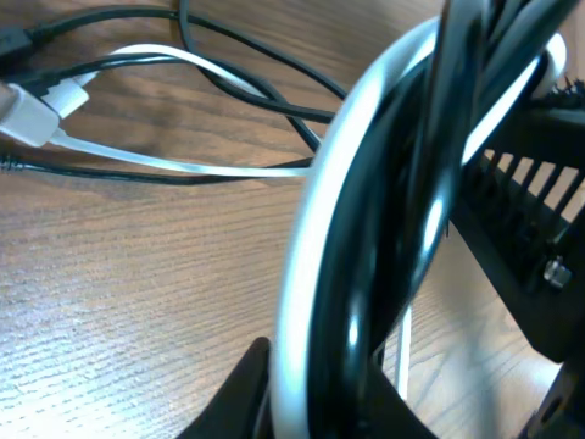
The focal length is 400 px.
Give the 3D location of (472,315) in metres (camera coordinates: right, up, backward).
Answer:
(0.205, -0.109, -0.442)

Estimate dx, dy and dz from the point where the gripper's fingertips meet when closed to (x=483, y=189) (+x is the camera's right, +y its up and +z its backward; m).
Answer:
(0.053, 0.043, -0.019)

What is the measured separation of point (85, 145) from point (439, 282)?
1.088ft

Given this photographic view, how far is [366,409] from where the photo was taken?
2.50 inches

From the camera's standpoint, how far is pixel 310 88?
262mm

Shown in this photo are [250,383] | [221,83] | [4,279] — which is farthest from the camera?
[221,83]

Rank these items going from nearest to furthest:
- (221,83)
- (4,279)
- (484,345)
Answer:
1. (4,279)
2. (221,83)
3. (484,345)

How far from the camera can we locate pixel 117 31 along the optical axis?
0.179 metres

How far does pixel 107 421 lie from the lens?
177 millimetres

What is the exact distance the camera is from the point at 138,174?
185 mm

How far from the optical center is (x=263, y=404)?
0.070m

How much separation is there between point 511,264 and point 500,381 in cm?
49.6

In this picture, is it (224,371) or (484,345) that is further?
(484,345)

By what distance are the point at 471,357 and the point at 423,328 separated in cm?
12.1

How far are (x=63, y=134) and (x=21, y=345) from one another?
0.084 m

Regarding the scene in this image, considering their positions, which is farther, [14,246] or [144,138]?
[144,138]

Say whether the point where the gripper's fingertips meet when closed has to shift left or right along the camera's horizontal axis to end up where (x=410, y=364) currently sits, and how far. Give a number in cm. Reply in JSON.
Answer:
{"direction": "right", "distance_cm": 10.2}

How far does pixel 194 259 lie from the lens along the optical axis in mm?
206

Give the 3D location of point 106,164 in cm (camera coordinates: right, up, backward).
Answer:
(-8.1, 2.4, -17.7)

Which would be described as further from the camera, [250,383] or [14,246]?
[14,246]

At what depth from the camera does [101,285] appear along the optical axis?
17.5 cm

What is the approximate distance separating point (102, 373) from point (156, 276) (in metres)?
0.047

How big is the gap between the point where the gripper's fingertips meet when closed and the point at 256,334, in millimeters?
144

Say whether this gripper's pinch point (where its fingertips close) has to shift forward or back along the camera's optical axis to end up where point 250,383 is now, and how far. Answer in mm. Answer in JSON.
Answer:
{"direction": "back", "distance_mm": 25}

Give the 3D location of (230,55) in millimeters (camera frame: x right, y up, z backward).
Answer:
(-34, 91, -220)

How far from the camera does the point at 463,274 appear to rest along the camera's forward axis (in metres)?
0.424

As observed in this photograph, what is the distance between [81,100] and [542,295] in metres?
0.176
